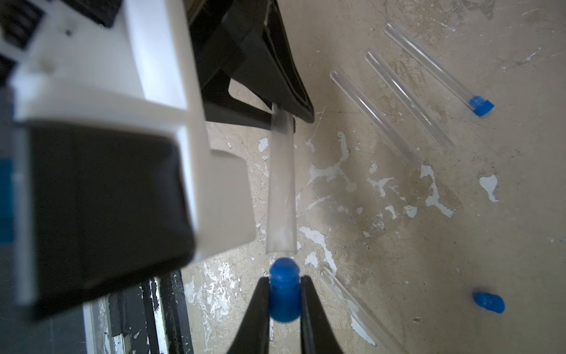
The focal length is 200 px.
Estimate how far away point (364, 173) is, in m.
0.241
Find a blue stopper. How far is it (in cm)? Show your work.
Pixel: (283, 294)
Endpoints: (269, 290), (300, 290)
Span in pixels = 300 - 269 = 31 px
Actual span ~ 1.3 cm
Depth = focal length * actual span / span in pixels = 200 * 1.3 / 31 = 8.4 cm
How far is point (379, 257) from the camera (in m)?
0.229
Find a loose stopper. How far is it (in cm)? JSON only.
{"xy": [489, 301], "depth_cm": 20.8}
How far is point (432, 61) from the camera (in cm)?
25.4
